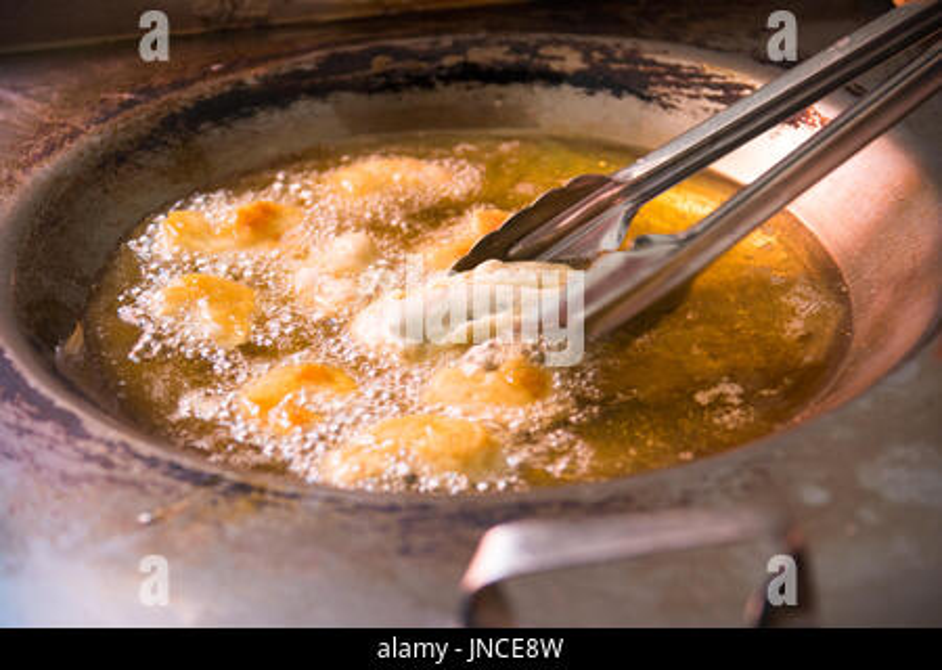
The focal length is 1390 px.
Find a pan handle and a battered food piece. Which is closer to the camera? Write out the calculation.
Pan handle: at (620, 547), depth ≈ 45.6 cm
Battered food piece: at (461, 306), depth ≈ 62.6 cm
Comparison: 45.6 < 62.6
Closer to the camera: pan handle
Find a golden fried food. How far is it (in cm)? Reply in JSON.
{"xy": [415, 451], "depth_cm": 55.2}
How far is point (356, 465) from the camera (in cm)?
55.1
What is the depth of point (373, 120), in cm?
81.9
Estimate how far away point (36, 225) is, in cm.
66.7
